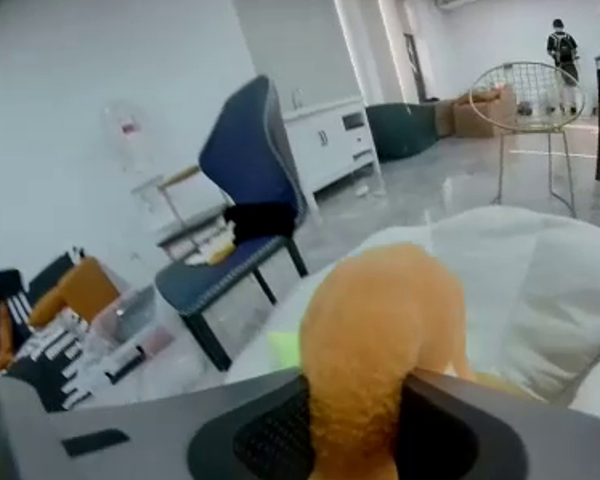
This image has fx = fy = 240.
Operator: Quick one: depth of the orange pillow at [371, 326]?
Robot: 0.077 metres
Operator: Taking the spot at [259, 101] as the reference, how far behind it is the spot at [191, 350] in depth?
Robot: 0.331 metres
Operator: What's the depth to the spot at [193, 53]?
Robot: 1.717 metres
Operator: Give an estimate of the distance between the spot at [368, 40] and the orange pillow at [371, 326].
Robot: 3.745 metres
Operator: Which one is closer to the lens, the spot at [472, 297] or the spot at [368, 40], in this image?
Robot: the spot at [472, 297]
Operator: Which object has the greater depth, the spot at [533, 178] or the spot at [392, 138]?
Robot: the spot at [392, 138]
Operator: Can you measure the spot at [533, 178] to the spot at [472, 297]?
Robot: 1.481 metres
